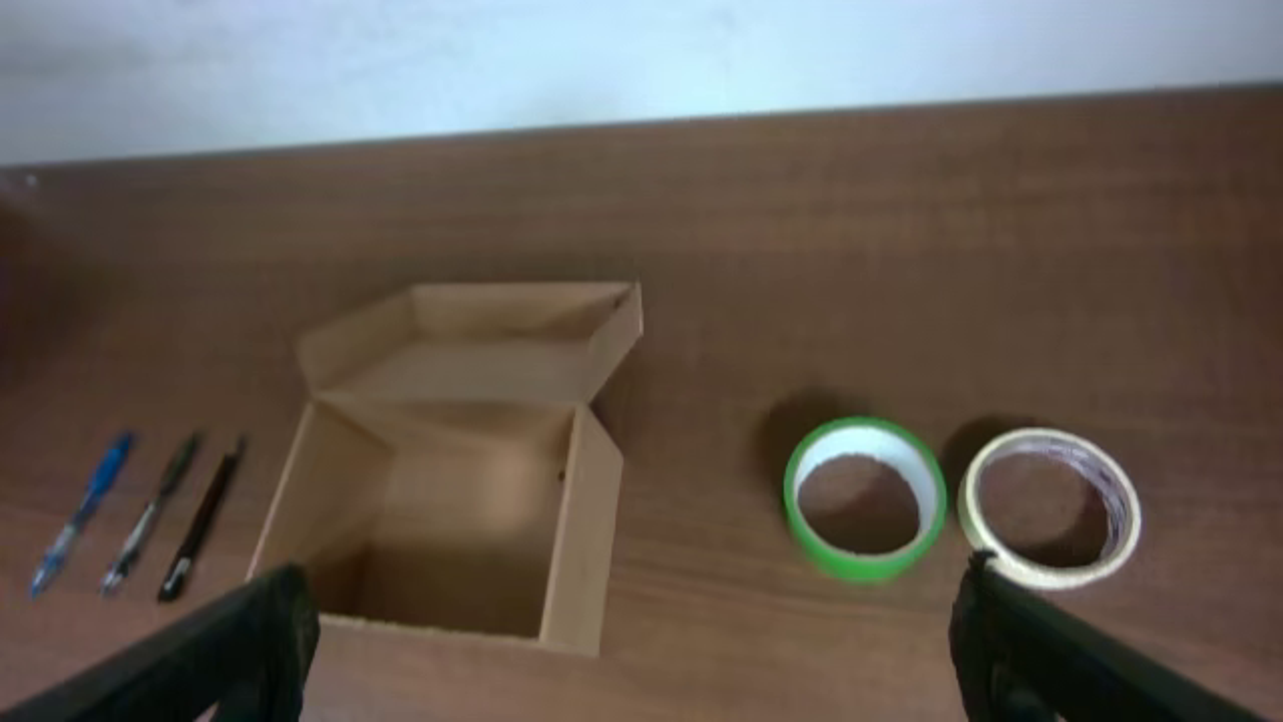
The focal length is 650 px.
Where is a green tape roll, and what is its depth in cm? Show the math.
Position in the image: (848, 438)
Opposite edges: (807, 552), (919, 440)
Apparent span = sqrt((919 - 807)^2 + (552 - 440)^2) = 158 px
True span ≈ 9.2 cm
Depth = focal length * true span / apparent span = 650 * 9.2 / 158 = 37.8 cm
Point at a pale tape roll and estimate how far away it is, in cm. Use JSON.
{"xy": [1045, 442], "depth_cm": 39.6}
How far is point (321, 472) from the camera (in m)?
0.435
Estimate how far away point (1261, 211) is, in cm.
44.8
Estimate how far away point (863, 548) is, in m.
0.406
